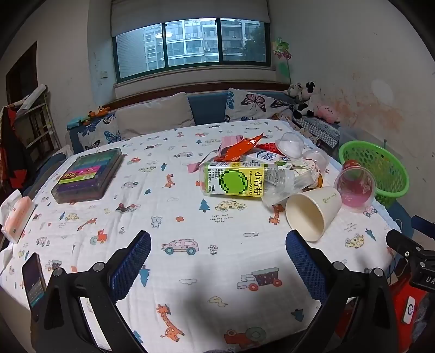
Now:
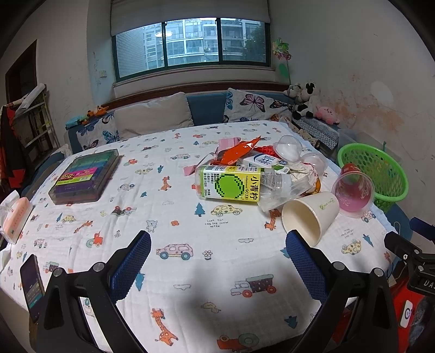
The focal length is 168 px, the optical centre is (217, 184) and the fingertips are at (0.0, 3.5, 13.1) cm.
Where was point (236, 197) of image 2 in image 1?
[240, 192]
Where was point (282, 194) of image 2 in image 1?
[285, 189]
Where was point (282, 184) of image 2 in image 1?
[285, 179]
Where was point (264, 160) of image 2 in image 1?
[267, 157]
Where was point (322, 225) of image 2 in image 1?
[325, 218]
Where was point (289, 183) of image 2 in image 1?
[292, 178]
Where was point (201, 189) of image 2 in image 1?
[206, 185]
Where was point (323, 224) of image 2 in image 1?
[326, 217]
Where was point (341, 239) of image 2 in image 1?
[344, 233]
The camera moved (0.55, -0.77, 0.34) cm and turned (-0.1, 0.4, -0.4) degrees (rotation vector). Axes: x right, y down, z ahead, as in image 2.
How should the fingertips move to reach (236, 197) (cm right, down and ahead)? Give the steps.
In image 1: (240, 192)
Lens distortion: small
Corrected for the turn = (240, 192) rotated by (0.1, -0.4, 0.4) degrees = (239, 192)
Shift in y = 192 - 197 = -5 px, too small to triangulate
Depth ~ 28.0 cm
Right of the camera = (x - centre x) * depth / focal length = (236 - 217) * 28.0 / 168 = 3.2 cm
Down from the camera = (y - centre y) * depth / focal length = (197 - 184) * 28.0 / 168 = 2.2 cm
Offset = (right, down, depth) - fingertips = (3.2, 2.2, 28.0) - (0.0, 3.5, 13.1) = (3.2, -1.3, 14.9) cm
Between the fingers? no
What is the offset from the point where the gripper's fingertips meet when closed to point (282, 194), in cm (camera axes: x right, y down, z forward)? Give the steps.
In image 1: (285, 189)
Lens distortion: small
Corrected for the turn = (285, 189) rotated by (0.1, -0.4, 0.4) degrees = (284, 189)
Shift in y = 189 - 194 = -5 px, too small to triangulate
Depth ~ 25.2 cm
Right of the camera ~ 10.3 cm
Down from the camera ~ 1.5 cm
Offset = (right, down, depth) - fingertips = (10.3, 1.5, 25.2) - (0.0, 3.5, 13.1) = (10.3, -2.0, 12.1) cm
Between the fingers? no
